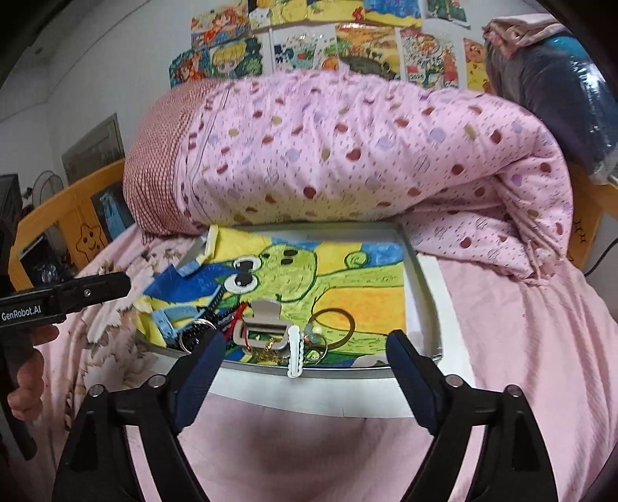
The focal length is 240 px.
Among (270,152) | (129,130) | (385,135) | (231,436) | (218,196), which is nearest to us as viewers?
(231,436)

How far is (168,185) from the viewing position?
0.37m

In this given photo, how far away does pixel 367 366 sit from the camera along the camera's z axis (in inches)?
7.14

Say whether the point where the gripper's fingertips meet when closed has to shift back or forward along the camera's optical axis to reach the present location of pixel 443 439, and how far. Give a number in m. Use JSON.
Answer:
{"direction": "back", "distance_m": 0.085}

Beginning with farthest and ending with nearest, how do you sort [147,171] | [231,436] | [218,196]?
[147,171], [218,196], [231,436]

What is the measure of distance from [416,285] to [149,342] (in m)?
0.34

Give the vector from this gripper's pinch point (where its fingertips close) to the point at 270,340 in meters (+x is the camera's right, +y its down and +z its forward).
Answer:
(-0.034, 0.032, 0.089)

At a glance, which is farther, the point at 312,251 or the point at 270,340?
the point at 312,251

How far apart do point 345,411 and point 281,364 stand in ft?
0.26

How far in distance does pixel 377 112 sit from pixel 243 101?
0.25 meters

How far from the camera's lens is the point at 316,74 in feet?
1.18

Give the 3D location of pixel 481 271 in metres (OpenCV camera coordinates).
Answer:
(0.267, 0.004, 0.288)

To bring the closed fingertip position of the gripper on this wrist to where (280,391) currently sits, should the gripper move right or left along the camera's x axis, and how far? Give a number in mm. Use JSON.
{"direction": "left", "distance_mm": 24}

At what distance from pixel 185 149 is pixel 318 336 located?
15.33 inches

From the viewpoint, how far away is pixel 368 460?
14.2 cm

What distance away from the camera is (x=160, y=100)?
17.09 inches

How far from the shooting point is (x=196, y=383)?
76 mm

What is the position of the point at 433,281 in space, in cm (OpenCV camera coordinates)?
(18.3, 1.7, 30.2)

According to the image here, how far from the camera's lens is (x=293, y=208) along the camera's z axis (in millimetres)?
338

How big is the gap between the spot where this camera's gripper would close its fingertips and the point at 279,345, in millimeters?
96

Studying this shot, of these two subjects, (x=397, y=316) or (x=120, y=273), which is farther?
(x=397, y=316)

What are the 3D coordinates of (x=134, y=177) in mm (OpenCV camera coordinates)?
(-372, -199, 391)

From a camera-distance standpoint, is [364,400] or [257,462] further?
[364,400]

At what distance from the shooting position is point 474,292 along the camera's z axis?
0.865 feet

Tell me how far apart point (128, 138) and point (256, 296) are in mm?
1417

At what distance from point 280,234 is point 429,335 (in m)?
0.28

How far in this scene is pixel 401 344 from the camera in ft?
0.30
